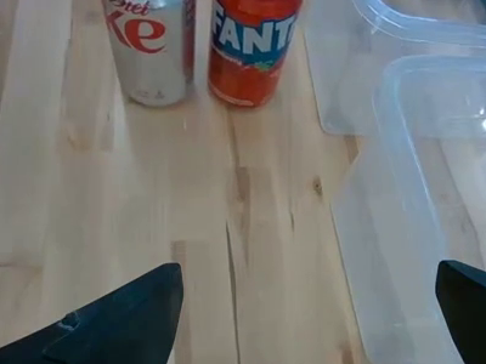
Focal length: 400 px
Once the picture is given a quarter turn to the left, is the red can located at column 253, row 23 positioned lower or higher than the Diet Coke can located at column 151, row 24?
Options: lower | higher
higher
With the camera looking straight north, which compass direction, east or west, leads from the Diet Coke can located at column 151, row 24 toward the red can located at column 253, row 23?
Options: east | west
east
